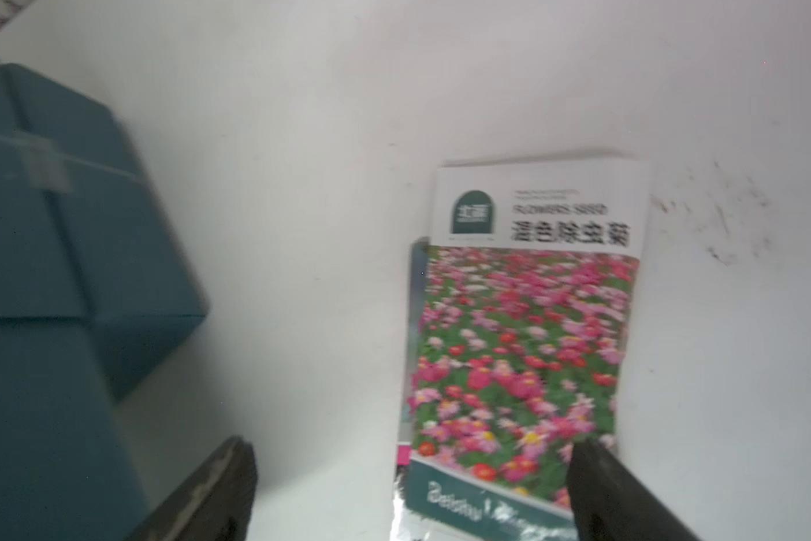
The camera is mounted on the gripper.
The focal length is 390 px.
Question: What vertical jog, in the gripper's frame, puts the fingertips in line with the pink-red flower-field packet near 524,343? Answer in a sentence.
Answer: The TCP, moving up or down in gripper coordinates to center on the pink-red flower-field packet near 524,343, needs to go 41 mm down.

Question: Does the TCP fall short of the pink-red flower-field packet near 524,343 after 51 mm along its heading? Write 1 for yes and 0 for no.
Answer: 1

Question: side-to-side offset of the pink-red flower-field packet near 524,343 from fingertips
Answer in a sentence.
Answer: The side offset from the fingertips to the pink-red flower-field packet near 524,343 works out to 60 mm to the right.

